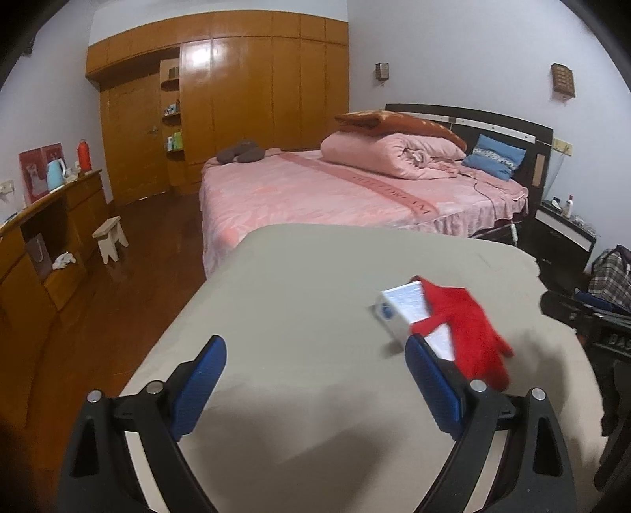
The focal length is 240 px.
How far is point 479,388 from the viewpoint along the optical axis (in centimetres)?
6.2

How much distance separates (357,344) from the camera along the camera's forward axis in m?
0.227

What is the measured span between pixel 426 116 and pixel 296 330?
2532 millimetres

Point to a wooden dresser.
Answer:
(47, 237)

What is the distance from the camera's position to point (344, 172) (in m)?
1.122

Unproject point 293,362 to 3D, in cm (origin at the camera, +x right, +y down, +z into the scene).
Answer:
(-2.0, 8.6, 21.0)

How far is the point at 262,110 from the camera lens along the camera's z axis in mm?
2528

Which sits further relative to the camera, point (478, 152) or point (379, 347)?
point (478, 152)

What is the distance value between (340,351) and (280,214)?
51.2 cm

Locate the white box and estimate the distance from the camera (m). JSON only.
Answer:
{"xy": [406, 308], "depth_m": 0.222}

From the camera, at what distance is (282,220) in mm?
625

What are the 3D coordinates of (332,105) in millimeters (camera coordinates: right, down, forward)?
(236, -2303, 2843)

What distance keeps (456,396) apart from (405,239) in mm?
366

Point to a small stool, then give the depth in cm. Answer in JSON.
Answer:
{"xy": [112, 237], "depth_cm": 136.8}

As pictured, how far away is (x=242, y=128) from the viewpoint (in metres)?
2.553

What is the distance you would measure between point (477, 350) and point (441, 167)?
4.304ft

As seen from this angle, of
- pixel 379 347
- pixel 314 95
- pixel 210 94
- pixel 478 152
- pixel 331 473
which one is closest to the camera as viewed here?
pixel 331 473

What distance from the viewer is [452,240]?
0.398m

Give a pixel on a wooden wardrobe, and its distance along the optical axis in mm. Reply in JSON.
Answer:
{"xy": [245, 91], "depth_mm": 2288}

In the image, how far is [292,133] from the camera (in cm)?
286.2

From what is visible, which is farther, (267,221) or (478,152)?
(478,152)

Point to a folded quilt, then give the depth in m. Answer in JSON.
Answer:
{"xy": [391, 154], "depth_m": 0.971}
